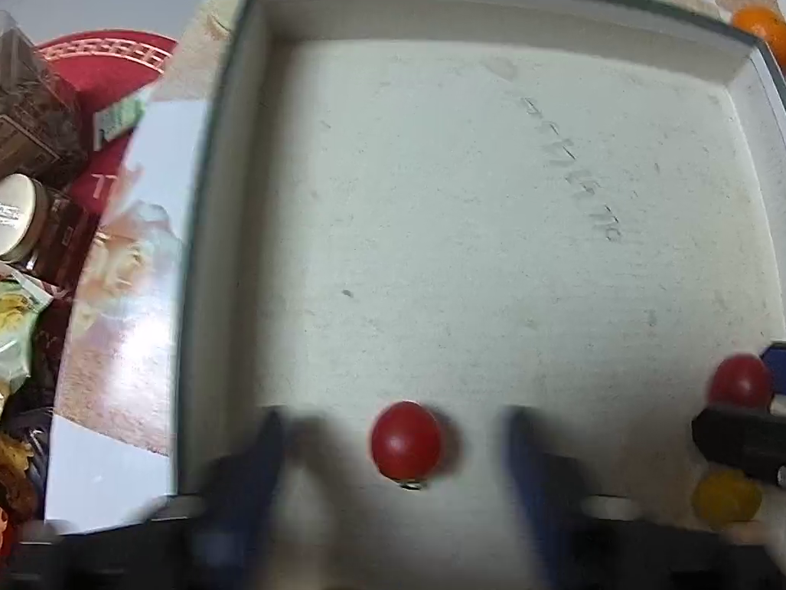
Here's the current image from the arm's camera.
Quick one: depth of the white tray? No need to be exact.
From the lens, the white tray is about 0.15 m away.
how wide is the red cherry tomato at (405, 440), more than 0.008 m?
yes
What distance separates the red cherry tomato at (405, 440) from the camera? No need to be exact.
From the viewpoint of this photo, the red cherry tomato at (405, 440) is 0.11 m away.
